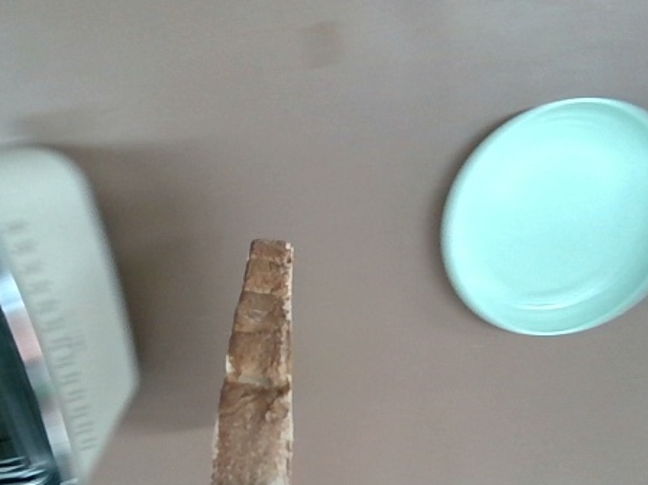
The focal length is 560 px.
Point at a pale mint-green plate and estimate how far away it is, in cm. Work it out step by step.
Location: (566, 215)
Edge pixels: (567, 101), (567, 333)
Span in pixels = 333 − 101 = 232 px
Physical span ≈ 19.8 cm
Distance = focal length × physical span / span in pixels = 560 × 19.8 / 232 = 47.8 cm
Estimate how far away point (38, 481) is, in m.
0.37
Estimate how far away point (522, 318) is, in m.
0.51
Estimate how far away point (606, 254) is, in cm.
48.7
